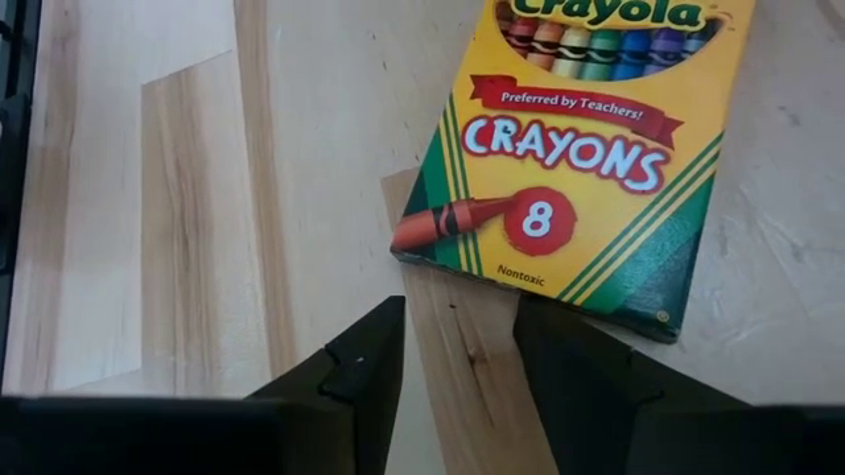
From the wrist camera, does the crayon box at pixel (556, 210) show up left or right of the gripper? right
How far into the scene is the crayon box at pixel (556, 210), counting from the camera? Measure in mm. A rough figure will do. 92 millimetres
